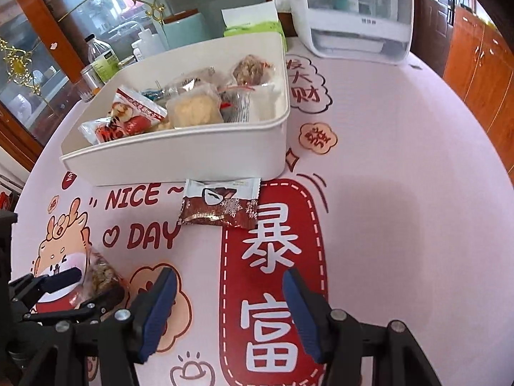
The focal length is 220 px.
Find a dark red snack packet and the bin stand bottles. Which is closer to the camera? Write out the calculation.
Dark red snack packet: at (220, 203), depth ≈ 21.0 cm
Bin stand bottles: at (101, 58), depth ≈ 39.6 cm
Depths: 21.0 < 39.6
Closer to the camera: dark red snack packet
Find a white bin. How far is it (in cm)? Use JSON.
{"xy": [193, 158], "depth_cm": 19.8}
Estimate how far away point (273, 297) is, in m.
0.174
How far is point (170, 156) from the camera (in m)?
0.199
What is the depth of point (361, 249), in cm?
17.1
